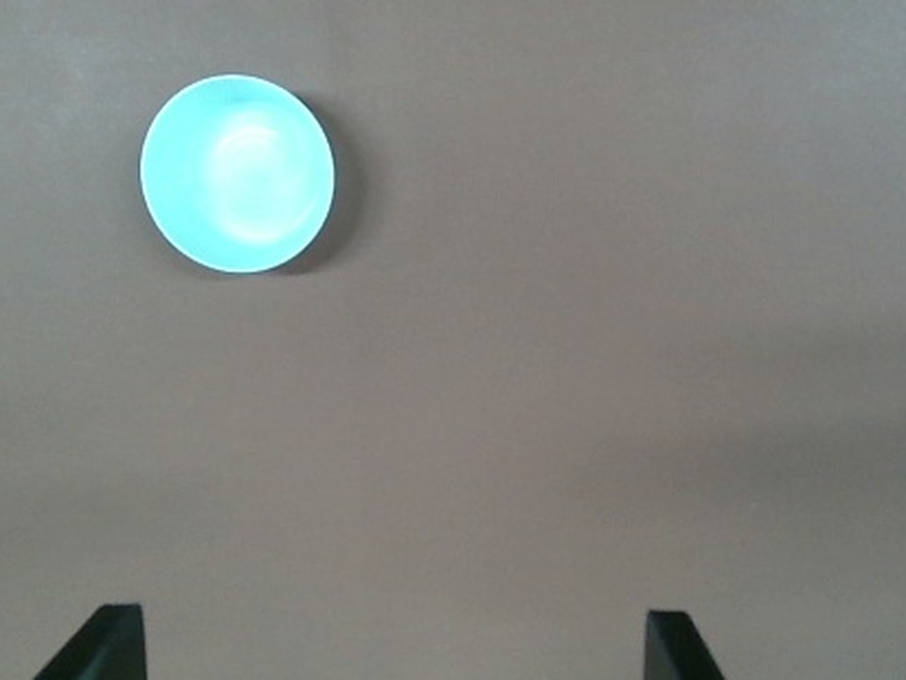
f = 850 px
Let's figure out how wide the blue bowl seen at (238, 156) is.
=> 120 mm
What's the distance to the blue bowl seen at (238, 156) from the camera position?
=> It's 554 mm away.
